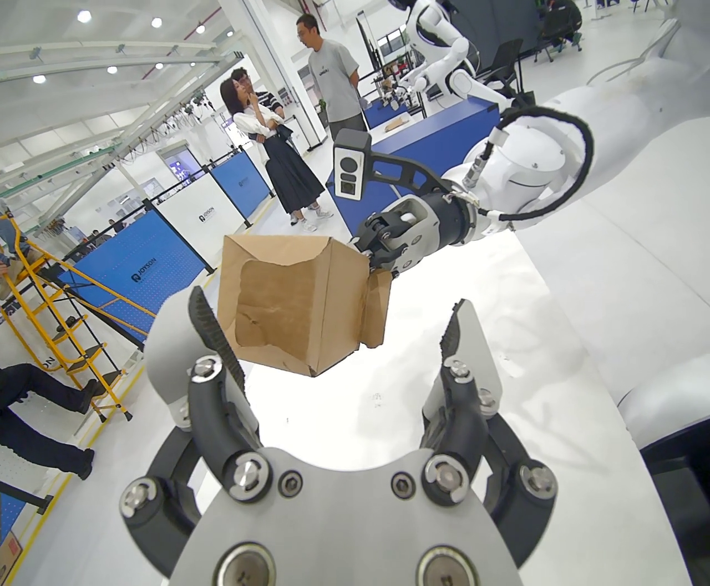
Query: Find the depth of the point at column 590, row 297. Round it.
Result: Roughly 1.0 metres
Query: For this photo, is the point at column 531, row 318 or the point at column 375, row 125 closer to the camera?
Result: The point at column 531, row 318
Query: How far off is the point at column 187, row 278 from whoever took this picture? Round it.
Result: Roughly 3.3 metres
